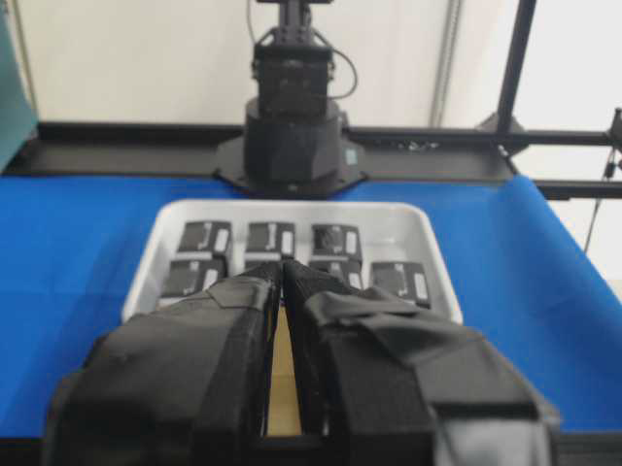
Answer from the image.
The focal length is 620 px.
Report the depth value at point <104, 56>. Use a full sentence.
In this image, the depth of point <104, 56> is roughly 51.2 inches.
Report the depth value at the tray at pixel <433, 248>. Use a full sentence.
In this image, the depth of the tray at pixel <433, 248> is roughly 23.6 inches.
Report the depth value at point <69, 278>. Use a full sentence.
In this image, the depth of point <69, 278> is roughly 23.3 inches.
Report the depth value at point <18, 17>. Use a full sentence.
In this image, the depth of point <18, 17> is roughly 47.8 inches.
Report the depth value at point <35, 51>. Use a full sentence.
In this image, the depth of point <35, 51> is roughly 49.7 inches.
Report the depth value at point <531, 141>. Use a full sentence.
In this image, the depth of point <531, 141> is roughly 37.4 inches.
